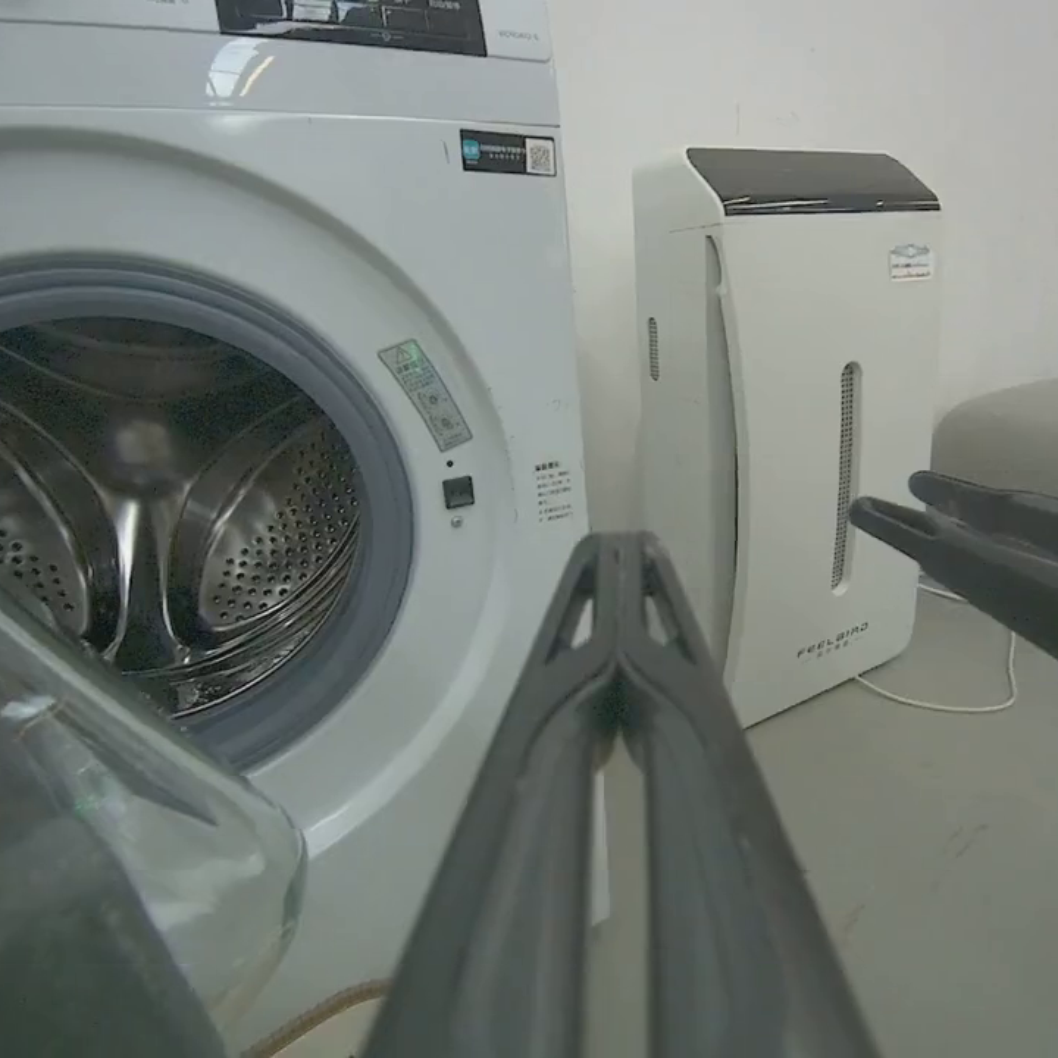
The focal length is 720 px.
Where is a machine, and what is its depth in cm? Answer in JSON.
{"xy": [786, 237], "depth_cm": 79.1}
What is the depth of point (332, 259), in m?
0.43
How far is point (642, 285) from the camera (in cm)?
91.8
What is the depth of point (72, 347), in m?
0.65
